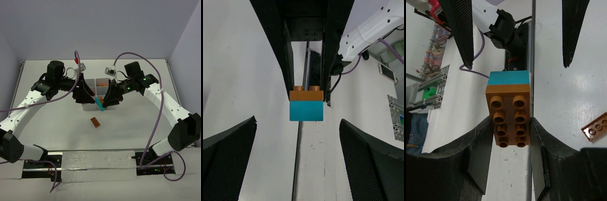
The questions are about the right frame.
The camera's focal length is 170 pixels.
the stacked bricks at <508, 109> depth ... 12.4 cm
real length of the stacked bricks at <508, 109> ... 6.5 cm
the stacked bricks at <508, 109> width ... 3.1 cm
